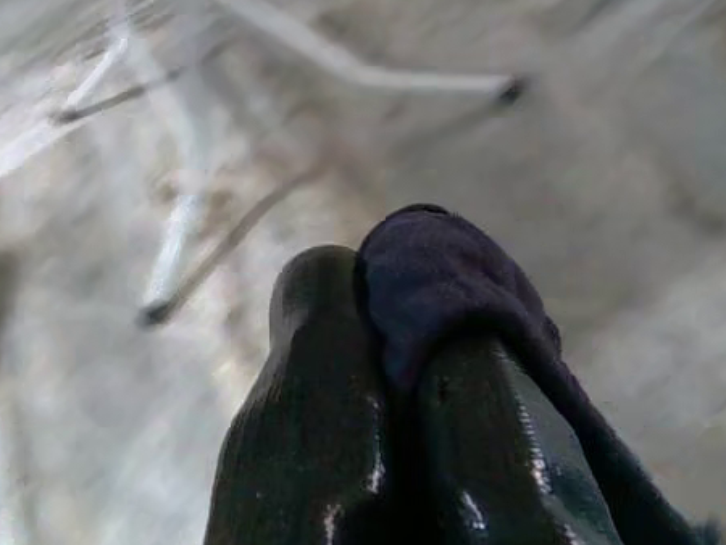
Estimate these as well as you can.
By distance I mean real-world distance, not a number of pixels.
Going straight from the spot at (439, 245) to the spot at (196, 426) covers 31.4 inches.
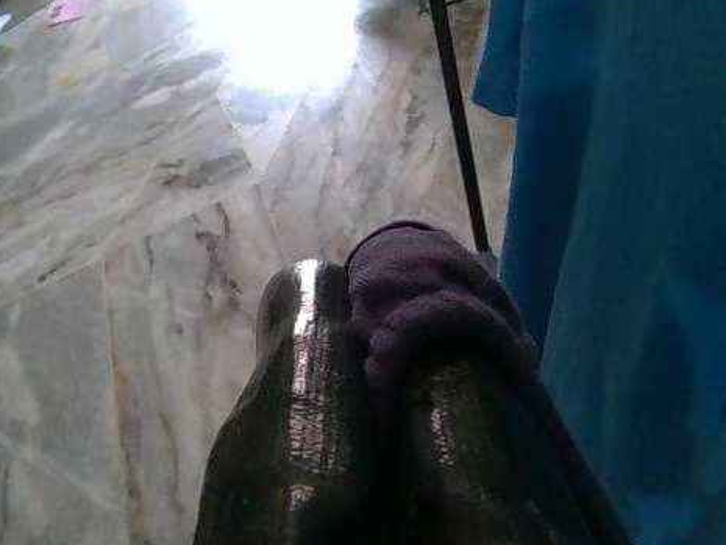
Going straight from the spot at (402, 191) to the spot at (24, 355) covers 26.2 inches.
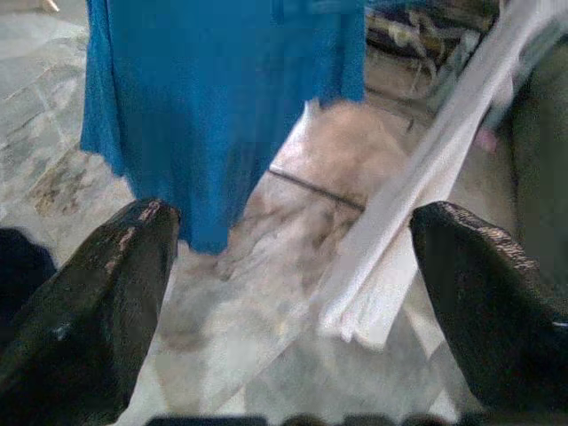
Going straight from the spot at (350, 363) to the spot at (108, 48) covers 29.8 inches.
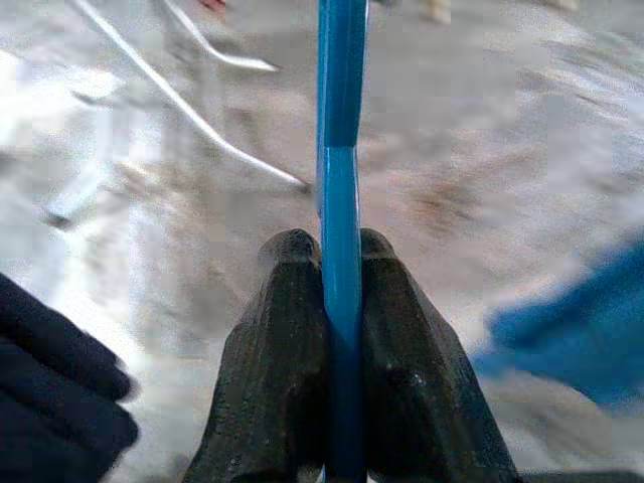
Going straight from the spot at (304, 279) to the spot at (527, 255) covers 36.7 inches.
